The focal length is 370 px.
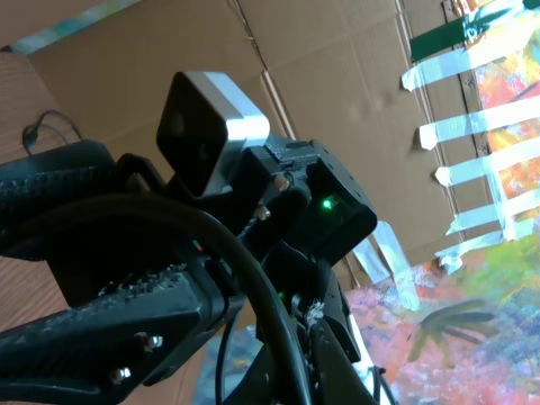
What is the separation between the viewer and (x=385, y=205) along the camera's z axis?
2.928 feet

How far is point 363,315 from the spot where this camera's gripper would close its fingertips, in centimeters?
101.6

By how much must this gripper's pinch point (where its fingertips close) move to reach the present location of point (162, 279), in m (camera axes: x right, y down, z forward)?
(-0.049, -0.004, 0.049)

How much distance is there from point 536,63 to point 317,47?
19.40 inches

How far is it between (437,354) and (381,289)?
0.321 meters

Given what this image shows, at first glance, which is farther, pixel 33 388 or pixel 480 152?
pixel 480 152

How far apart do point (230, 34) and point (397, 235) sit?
0.621m

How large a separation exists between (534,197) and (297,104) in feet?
2.154

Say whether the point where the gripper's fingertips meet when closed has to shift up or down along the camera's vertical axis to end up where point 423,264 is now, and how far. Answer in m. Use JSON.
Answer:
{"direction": "down", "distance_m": 0.137}

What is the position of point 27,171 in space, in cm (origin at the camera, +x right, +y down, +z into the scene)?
(-9.4, -1.2, 15.1)

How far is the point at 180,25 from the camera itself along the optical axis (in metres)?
0.763

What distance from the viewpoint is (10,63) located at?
74.9cm

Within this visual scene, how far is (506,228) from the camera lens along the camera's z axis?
911 millimetres

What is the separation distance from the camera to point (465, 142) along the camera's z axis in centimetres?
82.6

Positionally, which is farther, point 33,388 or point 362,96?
point 362,96

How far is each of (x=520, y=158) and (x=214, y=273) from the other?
93.6cm

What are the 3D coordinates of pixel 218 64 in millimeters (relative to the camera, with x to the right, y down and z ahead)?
(-107, -292, 786)

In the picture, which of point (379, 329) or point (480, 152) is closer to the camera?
point (480, 152)

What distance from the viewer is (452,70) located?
30.19 inches

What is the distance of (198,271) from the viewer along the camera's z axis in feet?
0.512

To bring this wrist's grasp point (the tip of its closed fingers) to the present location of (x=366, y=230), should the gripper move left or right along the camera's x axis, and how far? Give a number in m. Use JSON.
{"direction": "right", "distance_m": 0.057}

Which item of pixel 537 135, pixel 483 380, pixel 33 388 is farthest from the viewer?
pixel 483 380

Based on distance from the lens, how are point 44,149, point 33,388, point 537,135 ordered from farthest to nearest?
point 537,135
point 44,149
point 33,388

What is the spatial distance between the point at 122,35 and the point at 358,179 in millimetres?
597

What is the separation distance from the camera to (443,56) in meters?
0.758

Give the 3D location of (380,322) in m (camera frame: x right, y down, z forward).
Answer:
(0.324, 0.350, 1.039)

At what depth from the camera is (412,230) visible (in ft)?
3.008
